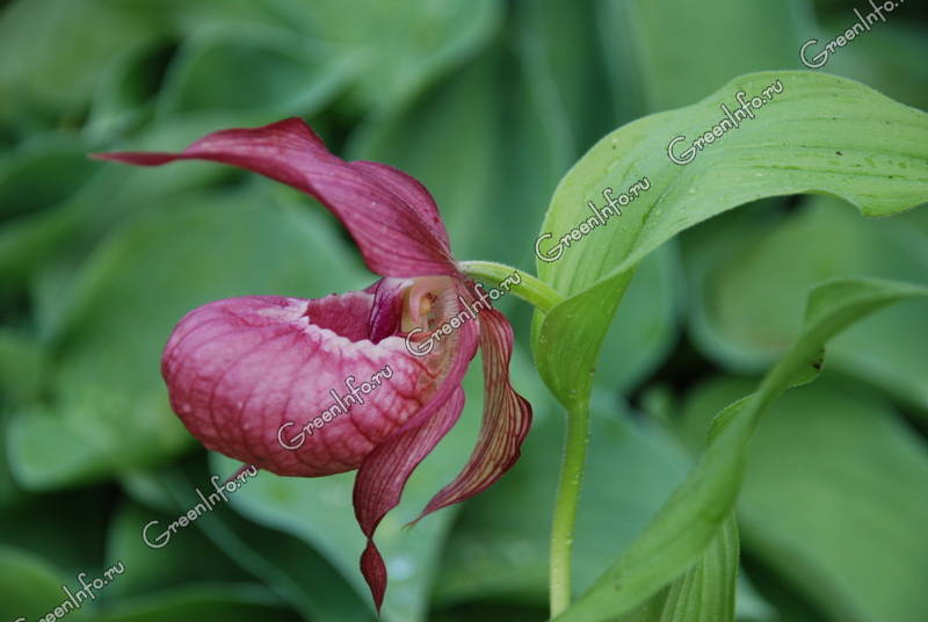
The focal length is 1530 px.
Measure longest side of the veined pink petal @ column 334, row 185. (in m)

Maybe 0.060 metres.

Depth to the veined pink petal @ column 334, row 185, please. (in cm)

It's 24.8 centimetres away.

